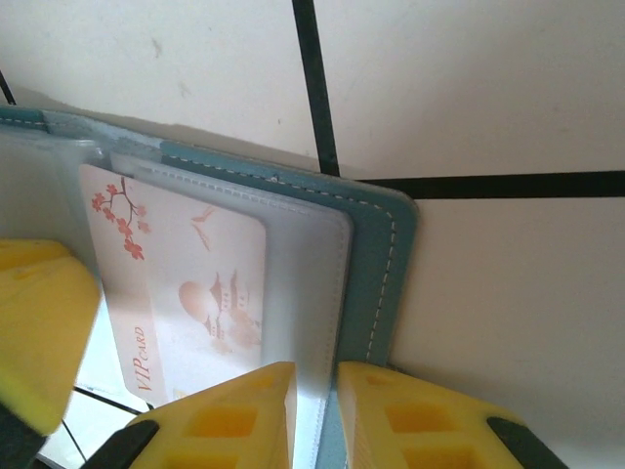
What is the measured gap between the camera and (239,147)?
83 mm

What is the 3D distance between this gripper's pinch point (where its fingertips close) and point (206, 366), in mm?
37

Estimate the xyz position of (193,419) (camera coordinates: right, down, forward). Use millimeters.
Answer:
(-20, 31, 66)

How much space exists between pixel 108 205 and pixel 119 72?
0.033m

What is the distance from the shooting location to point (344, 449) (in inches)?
4.01

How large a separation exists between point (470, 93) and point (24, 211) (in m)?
0.128

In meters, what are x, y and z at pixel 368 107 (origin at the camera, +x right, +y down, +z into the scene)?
(0.010, -0.023, 0.067)

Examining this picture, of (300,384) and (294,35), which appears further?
(300,384)

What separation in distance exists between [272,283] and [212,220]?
2.0cm

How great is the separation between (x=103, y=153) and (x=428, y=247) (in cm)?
8.1

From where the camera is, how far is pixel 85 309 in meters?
0.106

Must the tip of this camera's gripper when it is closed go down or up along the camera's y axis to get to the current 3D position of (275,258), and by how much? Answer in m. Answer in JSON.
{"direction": "up", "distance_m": 0.030}

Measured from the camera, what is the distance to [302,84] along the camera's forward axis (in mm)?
70

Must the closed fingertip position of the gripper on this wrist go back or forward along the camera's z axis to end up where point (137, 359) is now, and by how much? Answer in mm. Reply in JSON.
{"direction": "forward", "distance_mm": 33}

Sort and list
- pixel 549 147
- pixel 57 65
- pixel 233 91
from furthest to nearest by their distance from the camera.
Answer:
1. pixel 57 65
2. pixel 233 91
3. pixel 549 147

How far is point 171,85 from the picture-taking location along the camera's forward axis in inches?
3.31

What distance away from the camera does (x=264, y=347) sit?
9.6 cm

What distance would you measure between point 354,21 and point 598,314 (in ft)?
0.206

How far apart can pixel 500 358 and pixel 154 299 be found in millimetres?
88

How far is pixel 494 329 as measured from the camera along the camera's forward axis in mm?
74

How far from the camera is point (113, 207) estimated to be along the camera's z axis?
99mm

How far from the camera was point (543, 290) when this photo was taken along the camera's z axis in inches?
2.62

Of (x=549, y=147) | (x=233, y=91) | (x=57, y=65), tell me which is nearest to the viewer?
(x=549, y=147)

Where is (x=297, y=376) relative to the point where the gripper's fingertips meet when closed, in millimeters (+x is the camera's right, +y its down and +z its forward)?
(-6, 0, 3)

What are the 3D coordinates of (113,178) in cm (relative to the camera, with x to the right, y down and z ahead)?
(-4.9, -1.5, 9.5)

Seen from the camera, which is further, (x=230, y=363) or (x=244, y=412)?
(x=230, y=363)
